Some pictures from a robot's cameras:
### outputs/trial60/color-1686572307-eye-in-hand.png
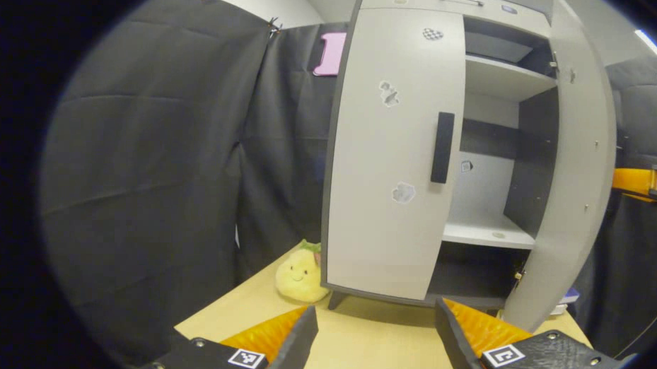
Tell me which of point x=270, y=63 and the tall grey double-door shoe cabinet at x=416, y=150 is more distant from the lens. point x=270, y=63
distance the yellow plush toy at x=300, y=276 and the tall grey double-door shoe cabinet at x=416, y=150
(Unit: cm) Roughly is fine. roughly 52 cm
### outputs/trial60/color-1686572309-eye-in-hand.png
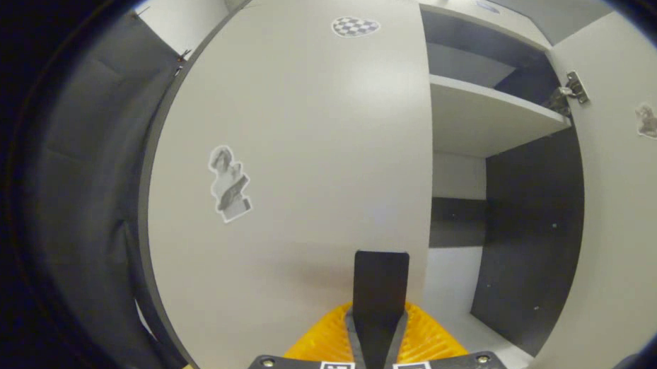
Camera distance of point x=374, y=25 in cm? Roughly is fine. roughly 19 cm
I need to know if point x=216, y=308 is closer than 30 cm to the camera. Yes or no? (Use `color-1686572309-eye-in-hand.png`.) yes
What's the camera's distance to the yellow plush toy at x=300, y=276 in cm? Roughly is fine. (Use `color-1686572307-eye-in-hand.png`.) roughly 64 cm
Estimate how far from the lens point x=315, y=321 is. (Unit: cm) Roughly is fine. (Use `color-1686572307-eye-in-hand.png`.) roughly 14 cm
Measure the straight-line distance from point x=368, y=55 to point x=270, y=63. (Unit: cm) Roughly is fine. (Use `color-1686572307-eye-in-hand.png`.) roughly 87 cm
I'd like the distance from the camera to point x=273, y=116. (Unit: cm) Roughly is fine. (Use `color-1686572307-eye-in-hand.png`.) roughly 108 cm
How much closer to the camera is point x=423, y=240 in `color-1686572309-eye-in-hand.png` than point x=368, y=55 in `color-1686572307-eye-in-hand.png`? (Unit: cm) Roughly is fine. 28 cm
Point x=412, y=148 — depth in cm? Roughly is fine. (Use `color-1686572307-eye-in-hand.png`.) roughly 43 cm
